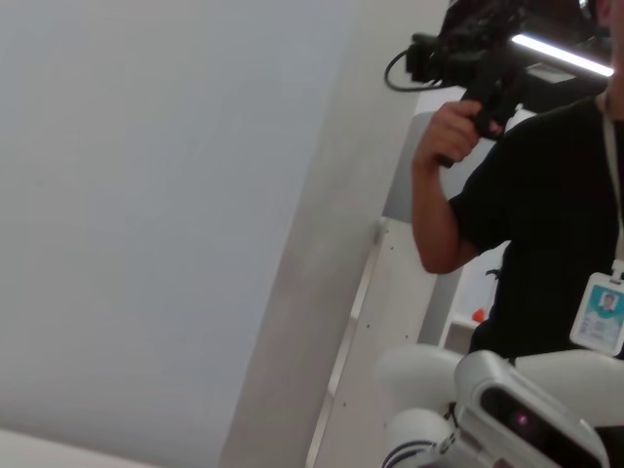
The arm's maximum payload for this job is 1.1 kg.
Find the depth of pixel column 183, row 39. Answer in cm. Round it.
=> 65 cm
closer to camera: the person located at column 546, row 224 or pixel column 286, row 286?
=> the person located at column 546, row 224
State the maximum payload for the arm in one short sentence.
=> The maximum payload is 1.1 kg.
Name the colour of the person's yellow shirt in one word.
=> Black.
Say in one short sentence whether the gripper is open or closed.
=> No gripper fingers can be made out clearly, so I can't tell if it is open or closed.
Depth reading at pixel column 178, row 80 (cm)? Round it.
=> 65 cm
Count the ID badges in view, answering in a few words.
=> One ID badge.
